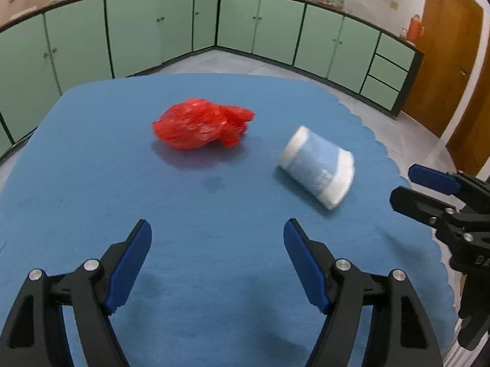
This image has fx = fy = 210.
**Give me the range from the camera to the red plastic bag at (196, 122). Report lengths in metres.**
0.21

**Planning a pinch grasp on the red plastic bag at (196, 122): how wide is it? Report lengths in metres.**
0.05

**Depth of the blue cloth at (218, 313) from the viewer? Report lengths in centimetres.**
13

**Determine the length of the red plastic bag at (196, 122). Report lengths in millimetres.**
108

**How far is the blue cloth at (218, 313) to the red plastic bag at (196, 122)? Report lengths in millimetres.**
170

